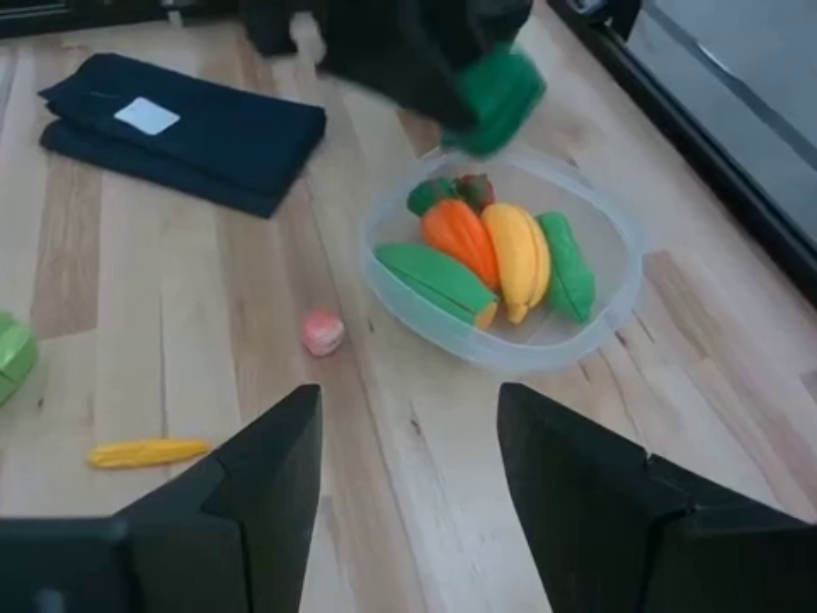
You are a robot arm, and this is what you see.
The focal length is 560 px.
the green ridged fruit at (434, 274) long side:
8.2 cm
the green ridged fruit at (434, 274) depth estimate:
34.3 cm
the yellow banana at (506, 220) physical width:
3.4 cm
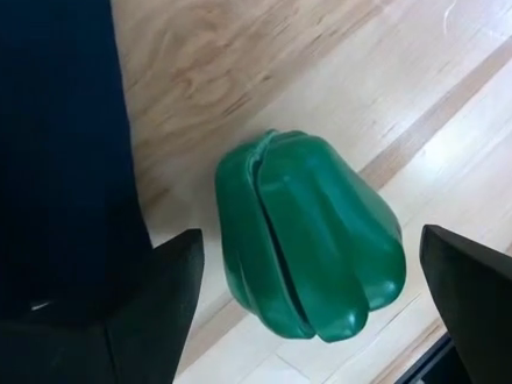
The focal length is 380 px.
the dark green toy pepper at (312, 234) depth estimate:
8.6 cm
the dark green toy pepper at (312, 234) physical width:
5.2 cm
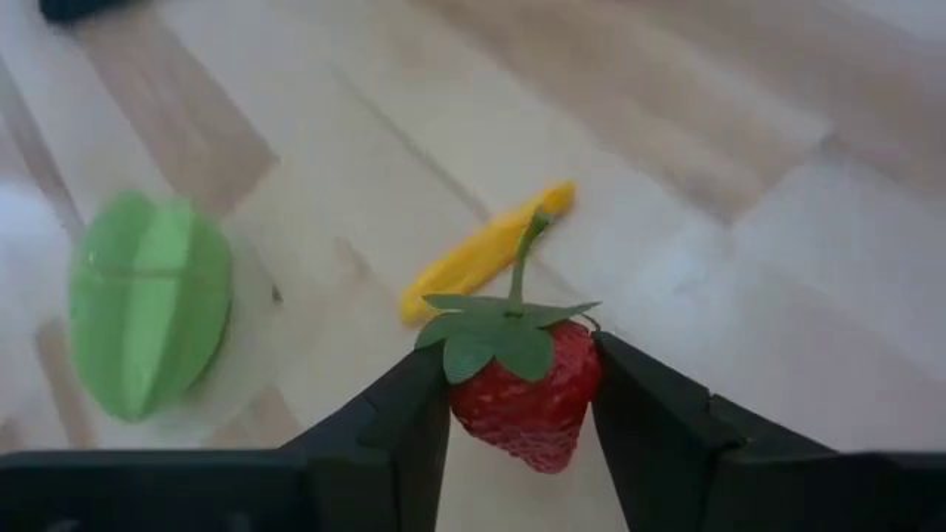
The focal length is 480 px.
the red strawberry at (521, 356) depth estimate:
9.2 cm
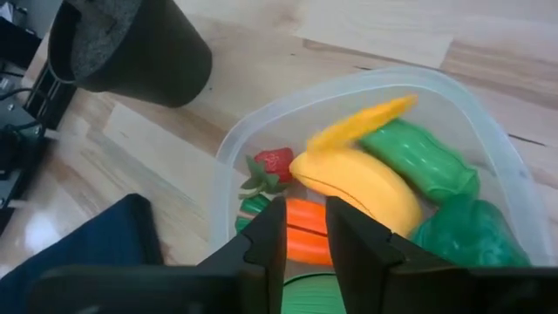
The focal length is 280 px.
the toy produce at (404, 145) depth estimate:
16.1 cm
